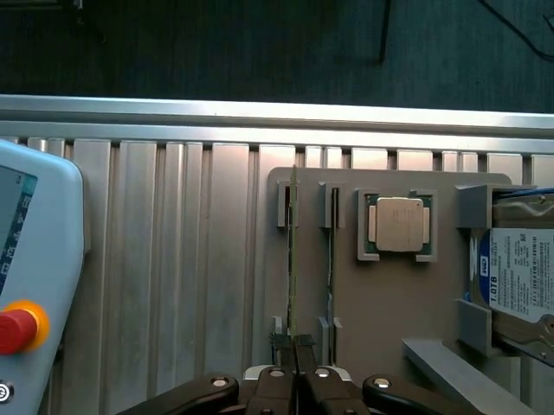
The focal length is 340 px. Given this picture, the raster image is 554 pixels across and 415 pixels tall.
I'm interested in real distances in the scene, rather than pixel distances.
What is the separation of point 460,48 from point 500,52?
0.145 m

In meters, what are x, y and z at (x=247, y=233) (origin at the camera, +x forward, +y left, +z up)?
(0.291, 0.025, -0.019)

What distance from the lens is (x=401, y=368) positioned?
0.915ft

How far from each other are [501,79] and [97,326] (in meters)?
1.414

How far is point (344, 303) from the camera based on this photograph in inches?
11.02

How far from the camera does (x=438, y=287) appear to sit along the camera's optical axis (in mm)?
283

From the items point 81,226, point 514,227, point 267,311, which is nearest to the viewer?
point 514,227

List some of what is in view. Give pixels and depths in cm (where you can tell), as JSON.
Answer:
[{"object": "square silver chip", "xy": [398, 224], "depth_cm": 27.0}, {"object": "grey holder", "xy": [381, 302], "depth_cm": 28.1}, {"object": "red button", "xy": [16, 328], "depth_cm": 22.6}, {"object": "grey handset", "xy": [35, 259], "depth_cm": 24.7}, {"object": "hard drive", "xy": [519, 277], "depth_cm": 22.1}, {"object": "ram", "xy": [293, 259]}]

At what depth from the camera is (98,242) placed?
288 mm

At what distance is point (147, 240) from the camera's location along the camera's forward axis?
28.9cm

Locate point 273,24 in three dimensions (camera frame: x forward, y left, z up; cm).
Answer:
(115.2, 1.1, 63.7)

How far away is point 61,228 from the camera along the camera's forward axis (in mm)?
247

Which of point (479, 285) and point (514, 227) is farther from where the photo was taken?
point (479, 285)

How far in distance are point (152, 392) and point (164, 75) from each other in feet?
3.515

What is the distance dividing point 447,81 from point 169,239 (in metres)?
1.213

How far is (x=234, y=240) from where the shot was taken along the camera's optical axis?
29.0 centimetres

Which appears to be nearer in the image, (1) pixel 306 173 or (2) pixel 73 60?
(1) pixel 306 173

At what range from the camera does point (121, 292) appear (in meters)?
0.287
